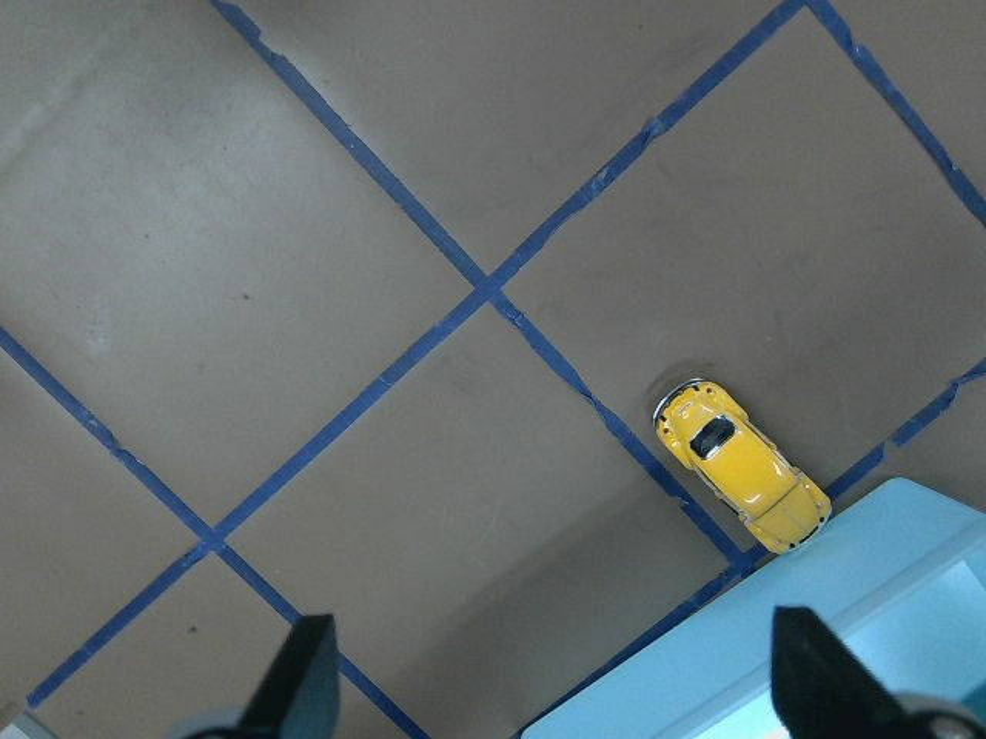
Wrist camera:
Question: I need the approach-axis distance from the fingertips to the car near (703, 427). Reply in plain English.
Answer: The car near (703, 427) lies ahead of the gripper tips, along the gripper axis, by 24.8 centimeters.

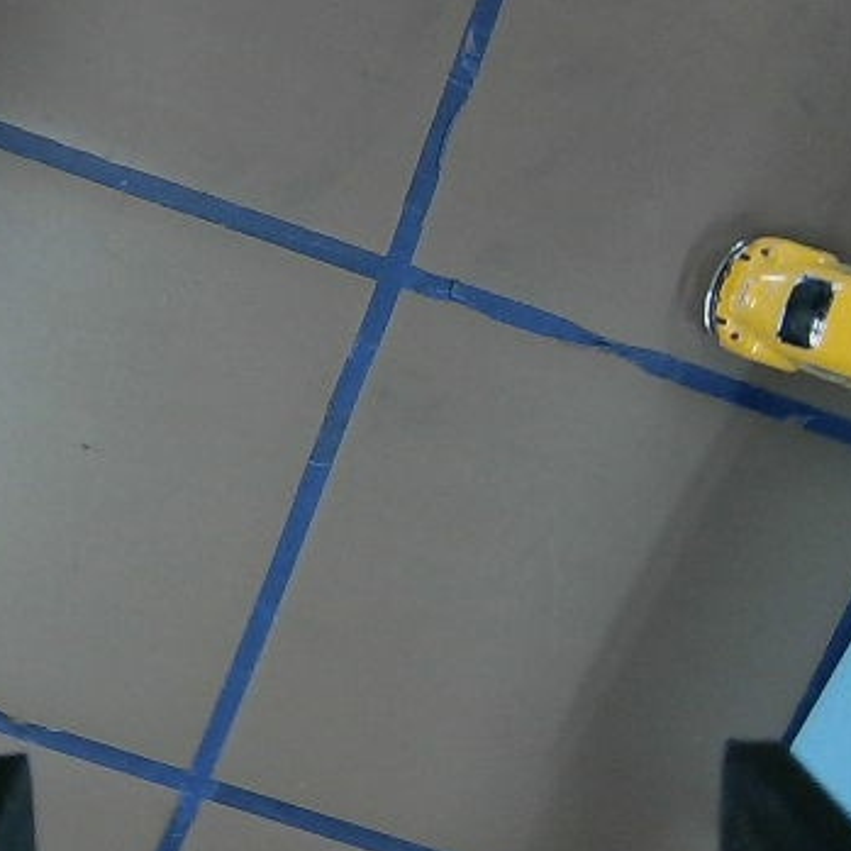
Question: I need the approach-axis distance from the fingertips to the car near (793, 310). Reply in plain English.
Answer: The car near (793, 310) lies ahead of the gripper tips, along the gripper axis, by 27.2 centimeters.

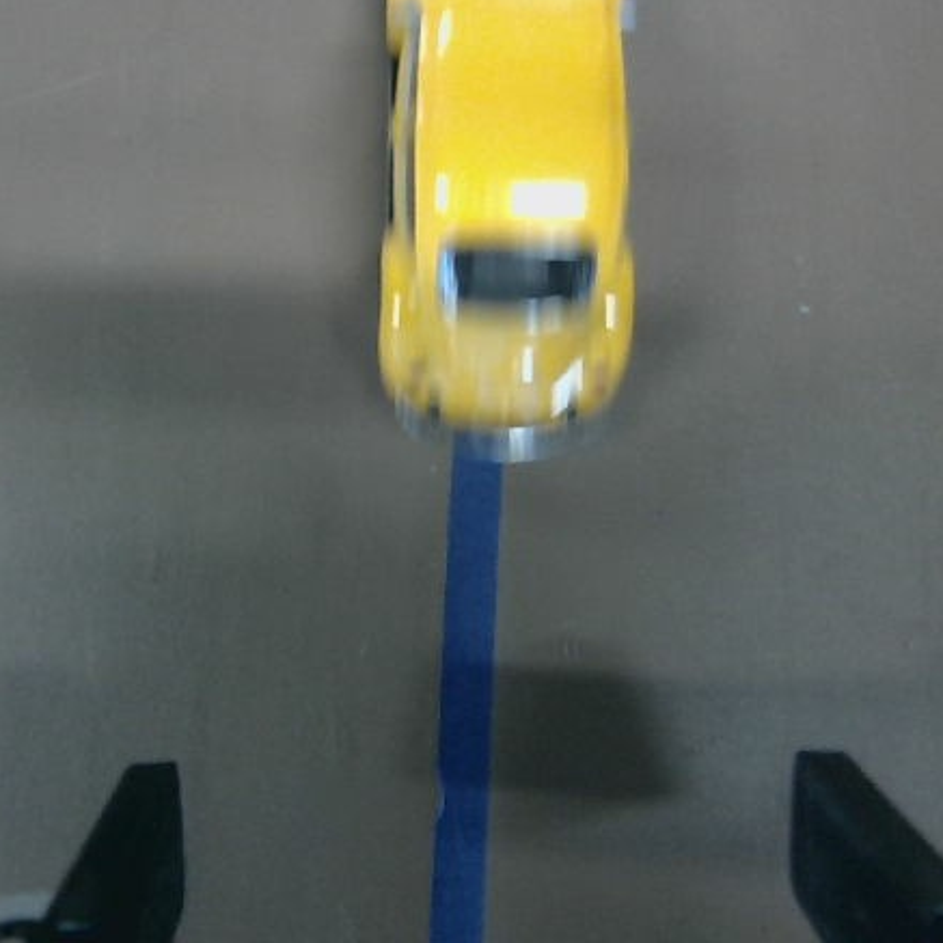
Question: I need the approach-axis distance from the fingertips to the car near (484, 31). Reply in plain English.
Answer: The car near (484, 31) lies ahead of the gripper tips, along the gripper axis, by 4.0 centimeters.

